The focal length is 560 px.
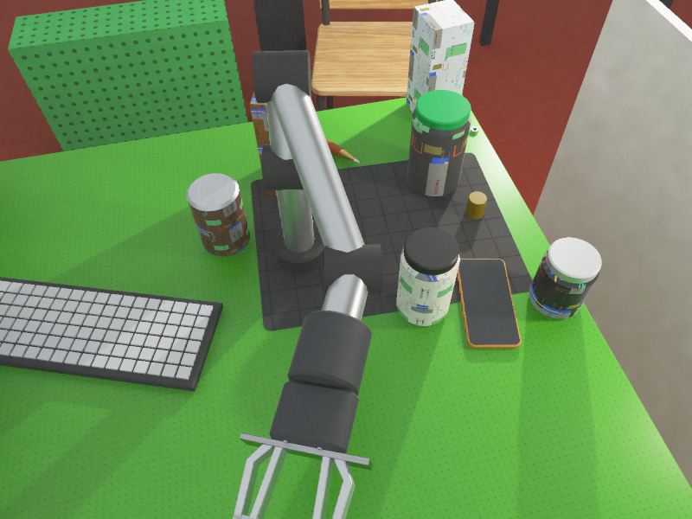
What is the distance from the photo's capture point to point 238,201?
0.790 m

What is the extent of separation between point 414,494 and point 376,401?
118 millimetres

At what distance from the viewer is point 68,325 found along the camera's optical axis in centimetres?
76.2

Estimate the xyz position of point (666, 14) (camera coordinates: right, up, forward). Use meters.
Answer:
(0.528, 0.404, 0.921)

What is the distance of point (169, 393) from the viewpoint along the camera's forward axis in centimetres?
71.8

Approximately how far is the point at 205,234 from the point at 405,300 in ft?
1.004

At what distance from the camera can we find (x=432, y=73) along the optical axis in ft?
3.075

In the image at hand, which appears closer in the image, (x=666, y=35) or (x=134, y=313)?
(x=134, y=313)

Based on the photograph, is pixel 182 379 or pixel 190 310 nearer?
pixel 182 379

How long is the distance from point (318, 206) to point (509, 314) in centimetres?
32.6

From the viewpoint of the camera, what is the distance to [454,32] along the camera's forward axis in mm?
889

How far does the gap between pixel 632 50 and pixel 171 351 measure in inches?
36.82

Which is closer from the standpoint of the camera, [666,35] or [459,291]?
[459,291]

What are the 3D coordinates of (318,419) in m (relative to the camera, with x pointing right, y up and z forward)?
(-0.026, -0.150, 0.523)

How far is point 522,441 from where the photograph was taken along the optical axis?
672 millimetres

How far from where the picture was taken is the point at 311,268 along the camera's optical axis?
2.693 ft

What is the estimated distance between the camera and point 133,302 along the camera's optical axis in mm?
787

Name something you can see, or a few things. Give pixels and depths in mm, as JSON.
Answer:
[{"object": "cylinder", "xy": [476, 205], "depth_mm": 862}, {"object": "keyboard", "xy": [105, 333], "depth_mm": 757}, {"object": "jar", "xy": [565, 278], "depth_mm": 704}]
